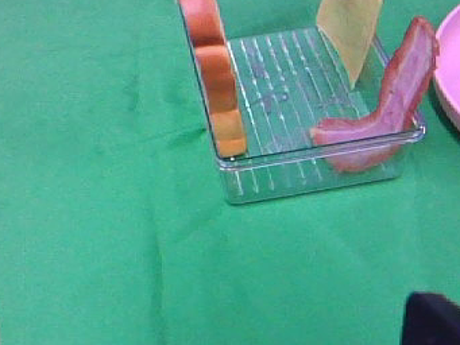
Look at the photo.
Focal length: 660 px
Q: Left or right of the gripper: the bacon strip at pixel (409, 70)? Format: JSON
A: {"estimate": "right"}
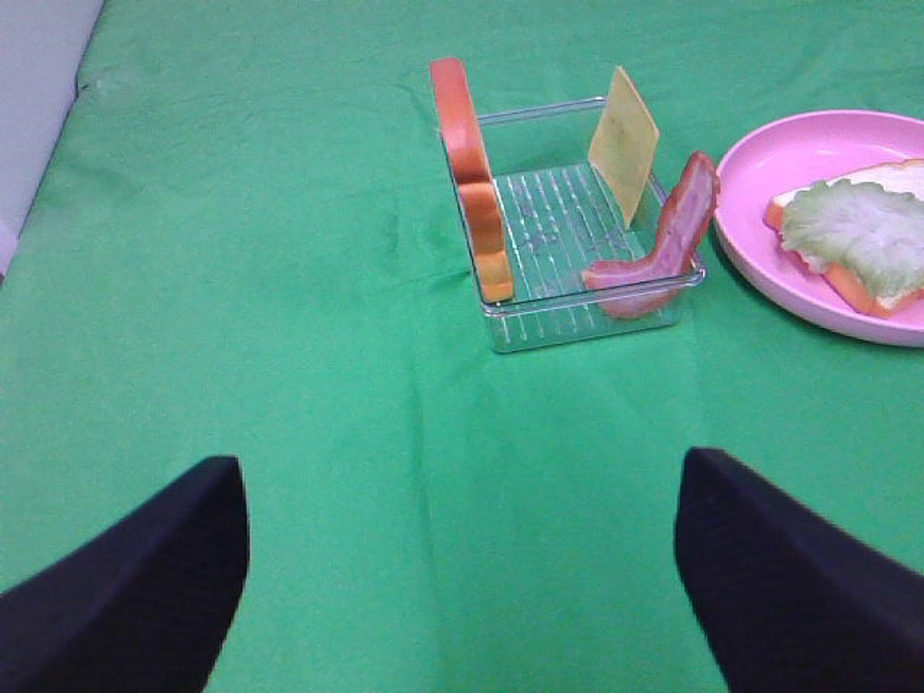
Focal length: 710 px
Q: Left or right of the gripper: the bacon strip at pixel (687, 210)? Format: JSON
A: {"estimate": "right"}
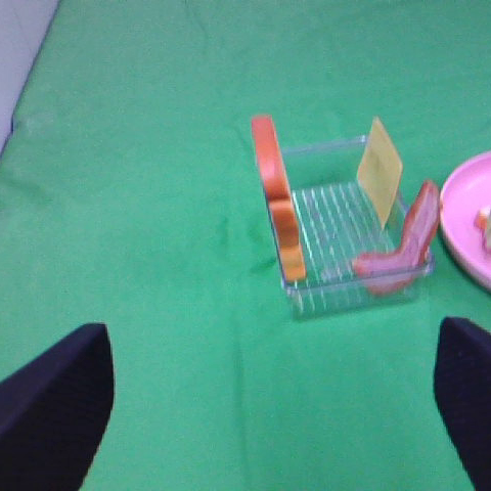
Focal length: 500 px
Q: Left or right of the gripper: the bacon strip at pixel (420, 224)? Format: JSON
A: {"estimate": "right"}
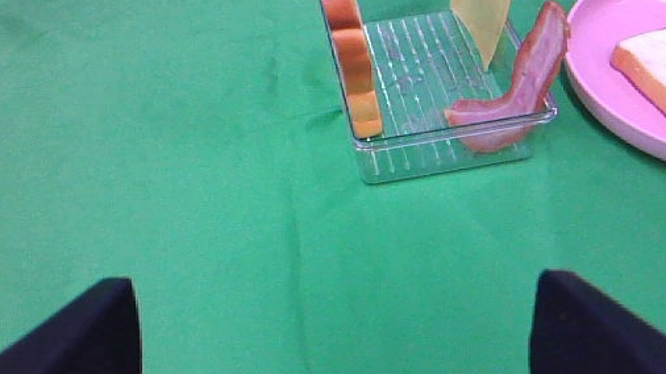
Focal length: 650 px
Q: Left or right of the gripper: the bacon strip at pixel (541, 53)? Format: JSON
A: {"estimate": "right"}
